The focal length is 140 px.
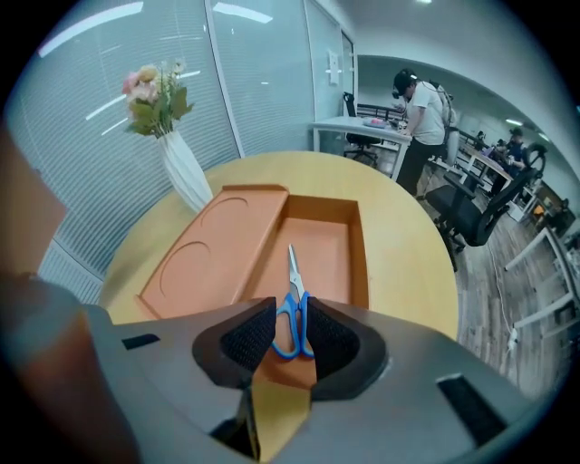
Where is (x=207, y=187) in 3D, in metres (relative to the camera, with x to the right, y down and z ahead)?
(-0.195, -0.104, 0.289)

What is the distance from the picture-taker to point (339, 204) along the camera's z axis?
0.224 m

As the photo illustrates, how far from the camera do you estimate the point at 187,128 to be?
1.623 ft

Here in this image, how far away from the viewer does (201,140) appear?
0.585 meters

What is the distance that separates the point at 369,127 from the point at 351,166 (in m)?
1.078

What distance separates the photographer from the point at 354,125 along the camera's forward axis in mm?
1049

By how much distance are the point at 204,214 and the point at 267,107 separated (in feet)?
3.431

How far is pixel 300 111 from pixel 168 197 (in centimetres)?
132.3

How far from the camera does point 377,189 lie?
0.329 metres

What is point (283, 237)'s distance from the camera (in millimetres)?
246

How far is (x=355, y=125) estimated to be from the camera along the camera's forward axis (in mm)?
1058

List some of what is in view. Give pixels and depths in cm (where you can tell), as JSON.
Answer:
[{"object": "vase", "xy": [183, 173], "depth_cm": 22.4}, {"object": "container", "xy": [213, 264], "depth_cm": 14.8}, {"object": "scissors", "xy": [292, 313]}]

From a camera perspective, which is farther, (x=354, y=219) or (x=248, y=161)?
(x=248, y=161)

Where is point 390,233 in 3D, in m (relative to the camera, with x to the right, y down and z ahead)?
(0.191, 0.004, 0.229)

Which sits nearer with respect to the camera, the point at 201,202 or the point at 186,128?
the point at 201,202

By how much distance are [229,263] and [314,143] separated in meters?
1.676

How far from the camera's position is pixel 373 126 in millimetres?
1014

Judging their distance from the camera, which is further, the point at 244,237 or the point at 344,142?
the point at 344,142
